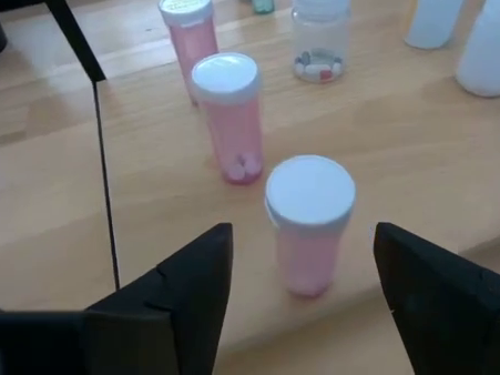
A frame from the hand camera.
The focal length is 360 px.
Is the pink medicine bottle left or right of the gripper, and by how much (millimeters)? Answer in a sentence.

Centering the tool tip on the pink medicine bottle calls for a sideways translation of 2 mm right.

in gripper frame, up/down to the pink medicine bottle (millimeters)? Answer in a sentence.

To line the gripper up with the pink medicine bottle in its own frame, it must move 8 mm up.

